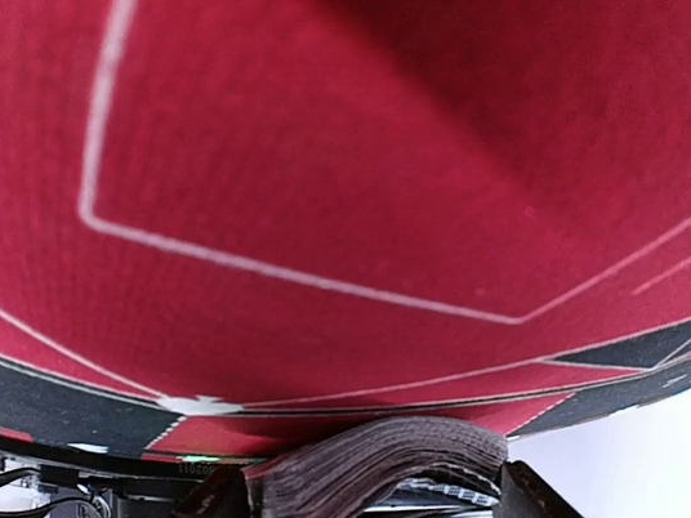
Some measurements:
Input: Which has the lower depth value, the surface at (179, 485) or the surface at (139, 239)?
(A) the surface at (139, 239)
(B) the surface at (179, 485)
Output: A
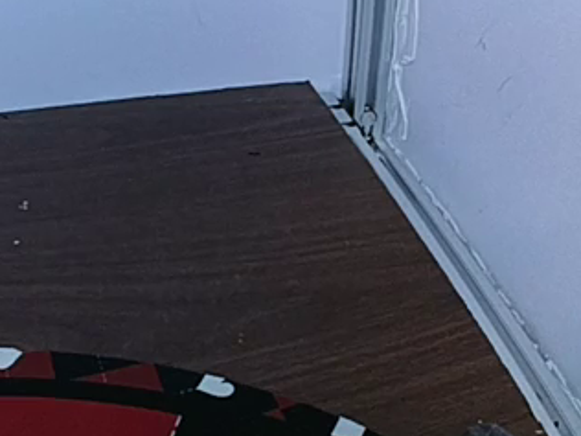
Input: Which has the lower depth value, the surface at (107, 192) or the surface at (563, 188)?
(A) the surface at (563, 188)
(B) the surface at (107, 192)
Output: A
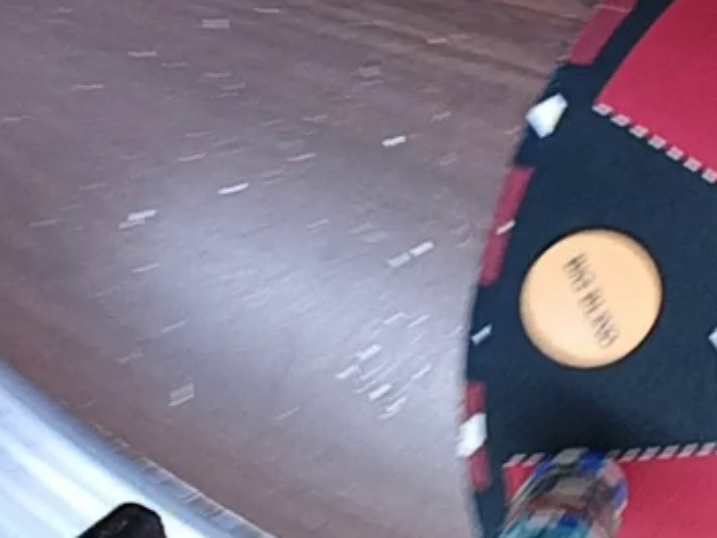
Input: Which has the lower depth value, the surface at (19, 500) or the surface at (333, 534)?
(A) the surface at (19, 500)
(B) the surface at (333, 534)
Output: B
